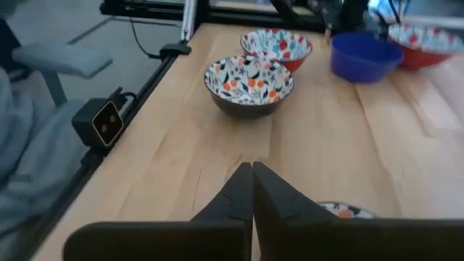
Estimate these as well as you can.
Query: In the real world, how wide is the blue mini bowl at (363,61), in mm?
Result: 116 mm
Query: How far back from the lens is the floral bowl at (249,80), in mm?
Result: 365 mm
